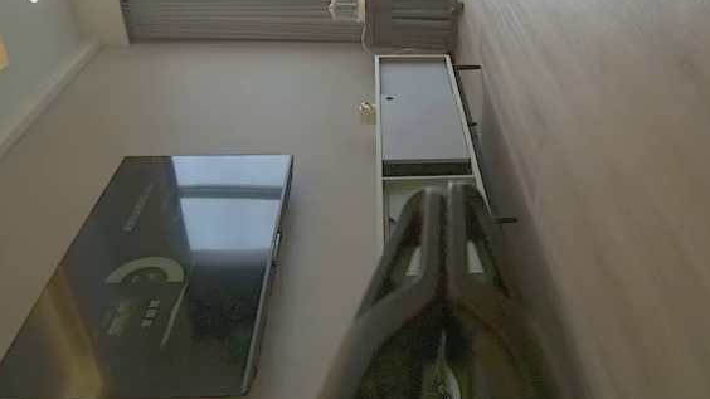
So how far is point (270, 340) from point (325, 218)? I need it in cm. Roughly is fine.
I get 59 centimeters.
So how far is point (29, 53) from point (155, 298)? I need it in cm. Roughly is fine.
I get 220 centimeters.
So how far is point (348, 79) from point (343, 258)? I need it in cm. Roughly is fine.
I get 138 centimeters.
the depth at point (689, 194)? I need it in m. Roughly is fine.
It's about 0.95 meters away.
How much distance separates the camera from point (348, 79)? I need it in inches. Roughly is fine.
Point (348, 79) sits about 137 inches away.
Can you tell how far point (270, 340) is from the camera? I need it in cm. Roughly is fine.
It's about 220 centimeters away.
